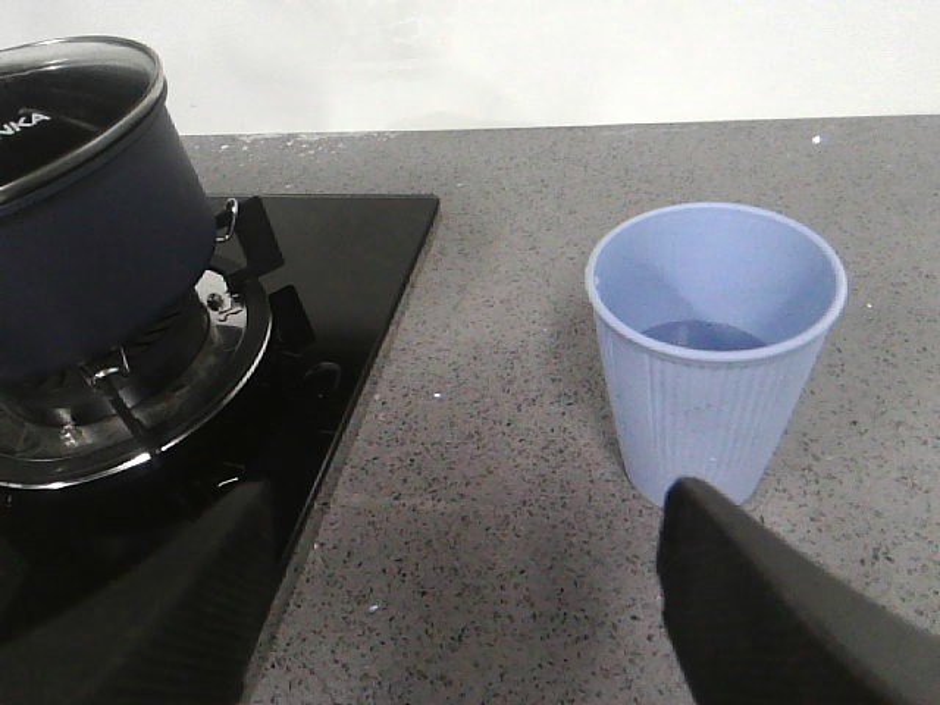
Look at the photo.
Which way across the photo must the pot seen at column 106, row 216 be dragged so that it reaches the pale blue ribbed cup seen at column 720, row 297? Answer right or left.
Right.

I need to know whether the pale blue ribbed cup seen at column 720, row 297 is too wide for fingers that open to 60 mm. Is it? Return a boolean.
True

